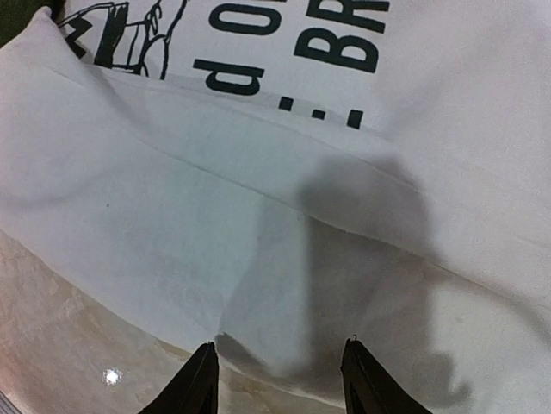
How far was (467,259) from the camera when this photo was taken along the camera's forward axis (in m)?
0.091

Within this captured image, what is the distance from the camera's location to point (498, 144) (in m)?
0.086

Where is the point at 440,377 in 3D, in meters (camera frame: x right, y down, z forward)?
(0.068, 0.072, 0.095)

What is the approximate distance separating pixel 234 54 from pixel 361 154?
0.199 feet

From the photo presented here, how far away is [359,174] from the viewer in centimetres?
9.7

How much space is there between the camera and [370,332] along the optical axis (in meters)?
0.101

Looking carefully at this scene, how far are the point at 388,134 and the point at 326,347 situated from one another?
8.2 centimetres

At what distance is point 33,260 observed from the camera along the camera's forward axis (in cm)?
13.8

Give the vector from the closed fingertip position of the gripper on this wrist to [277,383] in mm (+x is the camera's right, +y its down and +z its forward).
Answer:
(-1, 23, 16)

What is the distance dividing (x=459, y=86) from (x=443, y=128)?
18 mm

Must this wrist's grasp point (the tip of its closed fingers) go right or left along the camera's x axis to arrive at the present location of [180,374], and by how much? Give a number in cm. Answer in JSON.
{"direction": "left", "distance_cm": 2.8}

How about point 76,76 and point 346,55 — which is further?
point 76,76

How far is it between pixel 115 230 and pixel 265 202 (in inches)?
2.80

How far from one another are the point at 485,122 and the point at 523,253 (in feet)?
0.174

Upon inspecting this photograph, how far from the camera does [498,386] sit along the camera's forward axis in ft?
0.294

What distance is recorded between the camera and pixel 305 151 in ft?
0.327

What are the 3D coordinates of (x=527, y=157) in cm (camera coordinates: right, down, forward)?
(9.6, -1.9, 8.3)

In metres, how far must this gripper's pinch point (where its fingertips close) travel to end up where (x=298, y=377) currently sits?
0.024

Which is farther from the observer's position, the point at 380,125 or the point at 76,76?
the point at 76,76

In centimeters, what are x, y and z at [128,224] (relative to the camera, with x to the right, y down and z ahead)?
(-6.4, 0.8, 11.7)

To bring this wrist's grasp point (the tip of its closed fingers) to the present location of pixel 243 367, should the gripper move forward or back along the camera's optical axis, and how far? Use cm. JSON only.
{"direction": "forward", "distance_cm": 1.8}

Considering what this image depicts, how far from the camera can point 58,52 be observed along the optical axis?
0.397ft

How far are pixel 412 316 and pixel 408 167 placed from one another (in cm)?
5.5

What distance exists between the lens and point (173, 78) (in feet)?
0.352

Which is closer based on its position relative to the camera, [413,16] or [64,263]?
[413,16]
